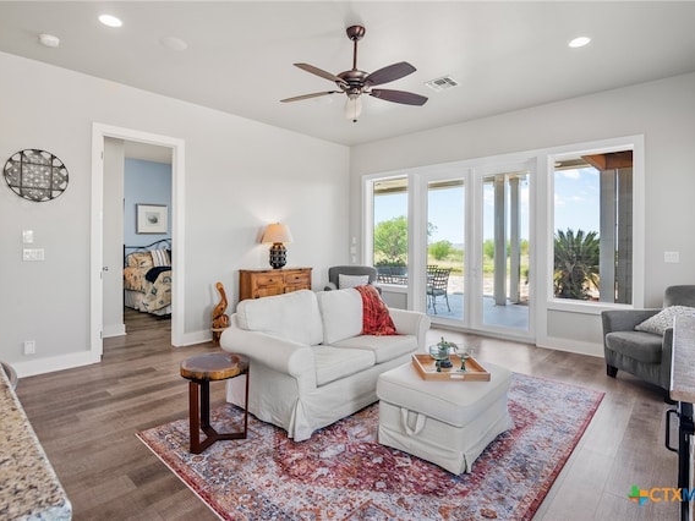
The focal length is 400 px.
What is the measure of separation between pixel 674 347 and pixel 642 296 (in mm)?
3632

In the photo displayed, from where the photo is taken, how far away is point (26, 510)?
0.46 metres

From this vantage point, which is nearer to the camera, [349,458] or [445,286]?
[349,458]

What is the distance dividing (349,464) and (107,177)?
497 centimetres

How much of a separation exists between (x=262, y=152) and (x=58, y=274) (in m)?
2.97

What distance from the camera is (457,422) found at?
86.0 inches

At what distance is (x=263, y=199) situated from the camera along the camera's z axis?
577 centimetres

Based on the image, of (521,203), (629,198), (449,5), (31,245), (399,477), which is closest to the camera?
(399,477)

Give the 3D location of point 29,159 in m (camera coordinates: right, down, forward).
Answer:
(-2.97, -0.94, 3.72)

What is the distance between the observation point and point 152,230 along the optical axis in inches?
335

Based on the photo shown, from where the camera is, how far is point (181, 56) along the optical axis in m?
3.64

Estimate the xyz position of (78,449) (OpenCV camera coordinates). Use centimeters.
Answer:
(-165, 116, 245)

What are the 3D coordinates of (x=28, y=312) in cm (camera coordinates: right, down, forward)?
(-302, 49, 376)

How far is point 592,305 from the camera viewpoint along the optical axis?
4.77 meters

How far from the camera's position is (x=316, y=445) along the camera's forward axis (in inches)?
99.3

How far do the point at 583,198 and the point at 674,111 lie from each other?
3.84 feet

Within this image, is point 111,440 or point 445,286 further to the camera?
point 445,286

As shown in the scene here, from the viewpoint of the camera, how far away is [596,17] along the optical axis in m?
3.05

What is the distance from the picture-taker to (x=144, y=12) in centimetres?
294

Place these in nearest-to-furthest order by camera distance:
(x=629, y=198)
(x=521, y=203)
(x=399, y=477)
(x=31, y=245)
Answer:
(x=399, y=477) → (x=31, y=245) → (x=629, y=198) → (x=521, y=203)

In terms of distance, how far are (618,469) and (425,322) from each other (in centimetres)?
176

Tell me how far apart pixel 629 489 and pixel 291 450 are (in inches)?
72.4

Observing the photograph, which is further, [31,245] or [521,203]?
[521,203]
